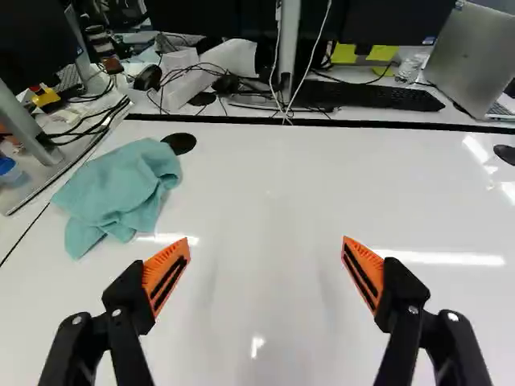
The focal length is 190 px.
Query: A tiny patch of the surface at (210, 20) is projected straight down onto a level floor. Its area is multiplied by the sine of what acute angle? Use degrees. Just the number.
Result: 7
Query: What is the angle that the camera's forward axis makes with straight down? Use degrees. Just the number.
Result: 39
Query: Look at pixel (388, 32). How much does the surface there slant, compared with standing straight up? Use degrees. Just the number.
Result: 1
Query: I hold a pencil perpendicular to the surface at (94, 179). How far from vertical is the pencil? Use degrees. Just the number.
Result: 10
